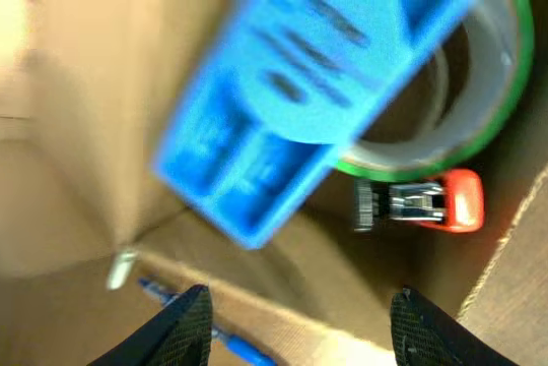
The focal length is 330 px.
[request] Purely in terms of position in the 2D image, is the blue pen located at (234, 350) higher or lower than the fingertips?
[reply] Lower.
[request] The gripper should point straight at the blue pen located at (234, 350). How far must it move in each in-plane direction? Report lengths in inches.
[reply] Left by 2.2 inches; down by 6.4 inches.
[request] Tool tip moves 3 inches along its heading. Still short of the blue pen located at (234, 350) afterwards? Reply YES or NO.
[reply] YES.
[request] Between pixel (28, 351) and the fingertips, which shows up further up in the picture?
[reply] The fingertips.
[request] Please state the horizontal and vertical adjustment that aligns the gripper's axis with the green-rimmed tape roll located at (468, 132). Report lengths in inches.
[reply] Right by 2.4 inches; up by 1.4 inches.
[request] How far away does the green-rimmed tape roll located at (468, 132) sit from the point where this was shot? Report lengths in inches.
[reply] 4.7 inches.
